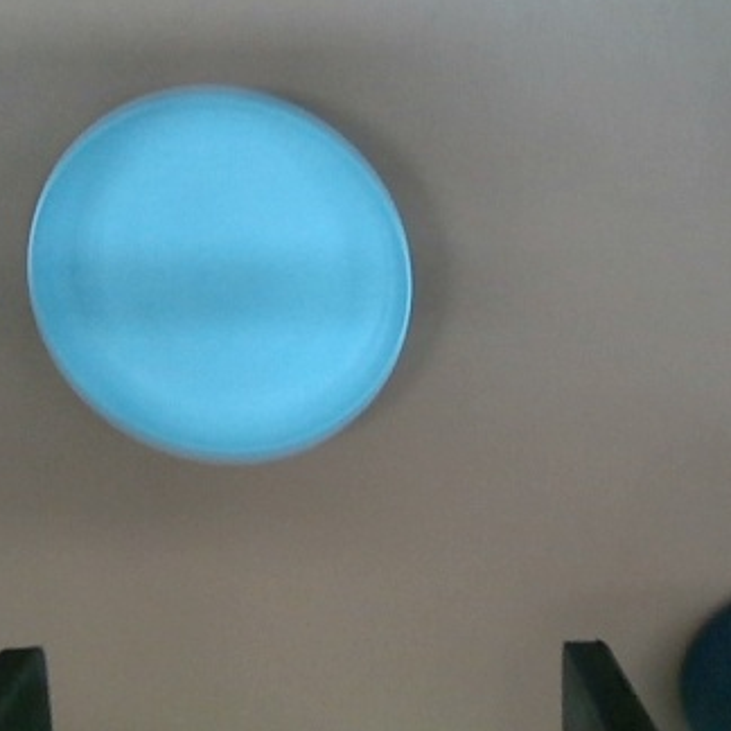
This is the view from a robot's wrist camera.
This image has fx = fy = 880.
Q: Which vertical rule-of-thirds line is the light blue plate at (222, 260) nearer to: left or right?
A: left
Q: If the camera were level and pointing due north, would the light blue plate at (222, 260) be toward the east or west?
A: west
